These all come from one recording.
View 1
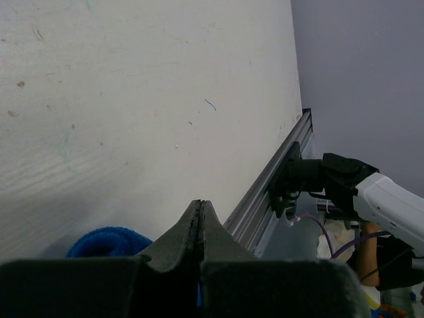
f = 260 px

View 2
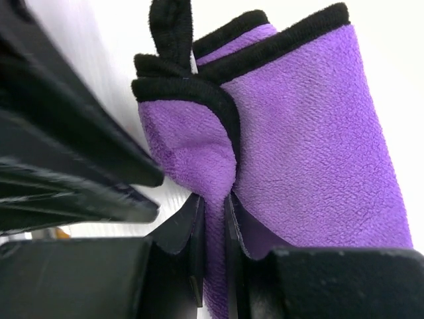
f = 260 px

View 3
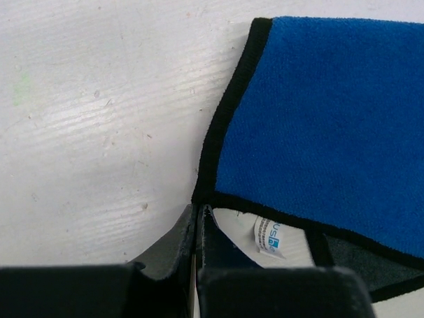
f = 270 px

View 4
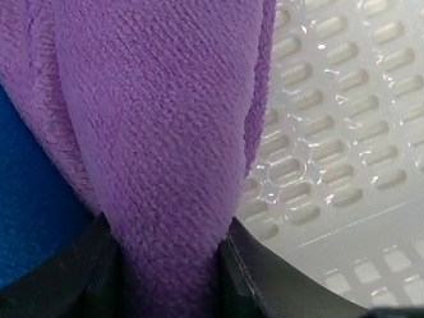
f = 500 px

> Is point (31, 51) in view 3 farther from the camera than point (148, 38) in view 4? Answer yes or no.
yes
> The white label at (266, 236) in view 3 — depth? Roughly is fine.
162 mm
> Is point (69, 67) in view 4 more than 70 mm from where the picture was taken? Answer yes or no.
yes
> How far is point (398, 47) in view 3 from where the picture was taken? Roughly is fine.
144 mm
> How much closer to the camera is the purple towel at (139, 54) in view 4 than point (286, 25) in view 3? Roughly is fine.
39 mm
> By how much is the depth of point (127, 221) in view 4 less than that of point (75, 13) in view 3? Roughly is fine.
37 mm
